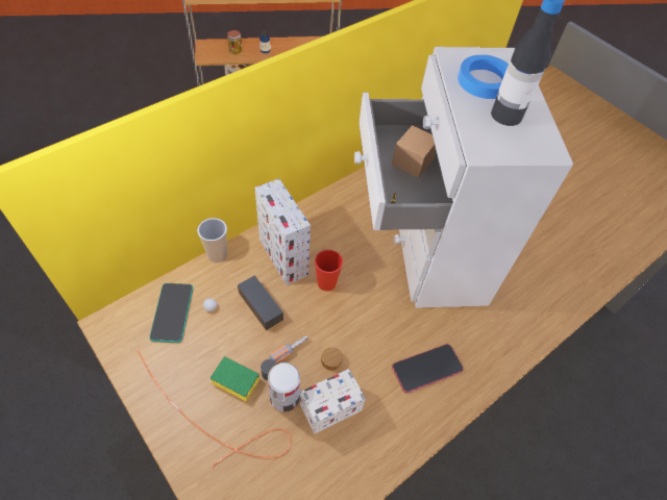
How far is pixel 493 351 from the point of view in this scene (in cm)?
128.0

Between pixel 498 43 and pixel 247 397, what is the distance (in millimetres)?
1650

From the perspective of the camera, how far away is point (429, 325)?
4.301 feet

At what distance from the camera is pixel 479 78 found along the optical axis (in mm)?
1074

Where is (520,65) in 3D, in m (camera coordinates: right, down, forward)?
(0.315, -0.311, 0.898)

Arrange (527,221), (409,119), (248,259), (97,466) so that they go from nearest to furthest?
(527,221), (409,119), (248,259), (97,466)

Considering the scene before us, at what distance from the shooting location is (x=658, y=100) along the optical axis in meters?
1.723

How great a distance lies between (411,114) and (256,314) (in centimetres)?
59.5

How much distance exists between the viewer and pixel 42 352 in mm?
2056

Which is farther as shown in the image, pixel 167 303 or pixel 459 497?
pixel 459 497

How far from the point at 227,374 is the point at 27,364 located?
1269 mm

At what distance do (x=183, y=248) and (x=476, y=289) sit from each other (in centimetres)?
91.9

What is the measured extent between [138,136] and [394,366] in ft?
2.678

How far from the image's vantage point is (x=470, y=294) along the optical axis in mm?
1299

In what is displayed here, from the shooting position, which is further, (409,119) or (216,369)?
(409,119)

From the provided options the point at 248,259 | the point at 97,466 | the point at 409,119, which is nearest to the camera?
the point at 409,119

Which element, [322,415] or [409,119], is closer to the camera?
[322,415]

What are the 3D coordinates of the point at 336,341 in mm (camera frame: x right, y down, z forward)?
(6, 217, 1272)

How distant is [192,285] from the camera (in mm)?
1327

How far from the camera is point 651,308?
2334 mm

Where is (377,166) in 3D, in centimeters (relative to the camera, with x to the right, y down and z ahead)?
(8.9, -16.8, 106.7)

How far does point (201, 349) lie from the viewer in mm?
1239

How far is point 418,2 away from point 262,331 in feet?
3.546
